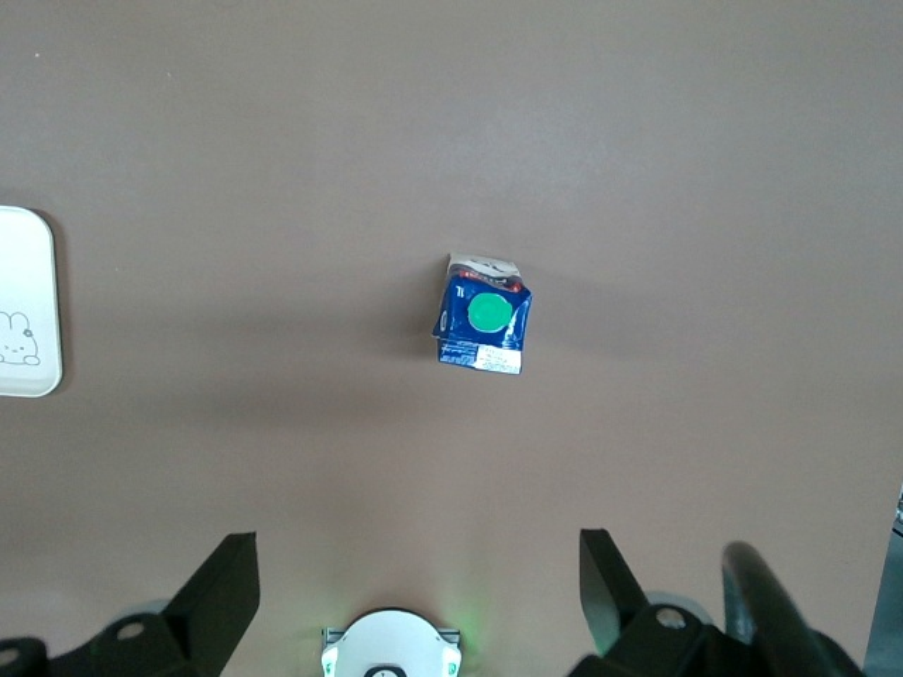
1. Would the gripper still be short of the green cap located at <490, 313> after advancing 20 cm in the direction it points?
Yes
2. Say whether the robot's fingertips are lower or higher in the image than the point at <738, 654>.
Higher
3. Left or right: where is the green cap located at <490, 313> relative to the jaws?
Right
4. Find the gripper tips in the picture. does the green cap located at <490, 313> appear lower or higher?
Higher
